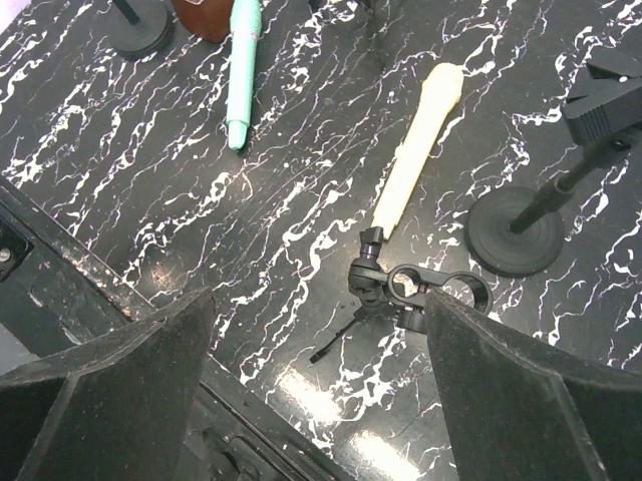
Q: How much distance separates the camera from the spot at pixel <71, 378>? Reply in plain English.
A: The distance between the lens and the spot at pixel <71, 378> is 6.7 cm.
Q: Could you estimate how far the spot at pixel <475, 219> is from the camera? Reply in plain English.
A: The z-distance from the camera to the spot at pixel <475, 219> is 46.0 cm.
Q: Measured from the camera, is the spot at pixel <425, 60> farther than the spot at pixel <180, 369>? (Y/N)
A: Y
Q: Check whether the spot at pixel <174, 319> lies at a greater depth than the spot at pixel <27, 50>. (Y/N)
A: N
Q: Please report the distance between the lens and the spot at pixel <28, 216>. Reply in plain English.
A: From the viewpoint of this photo, the spot at pixel <28, 216> is 58.9 cm away.
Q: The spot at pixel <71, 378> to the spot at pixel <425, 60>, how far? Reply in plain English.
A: Measured in 3D, the distance from the spot at pixel <71, 378> to the spot at pixel <425, 60> is 57.7 cm.
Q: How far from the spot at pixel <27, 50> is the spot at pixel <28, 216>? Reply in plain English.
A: The distance separating the spot at pixel <28, 216> and the spot at pixel <27, 50> is roughly 30.7 cm.
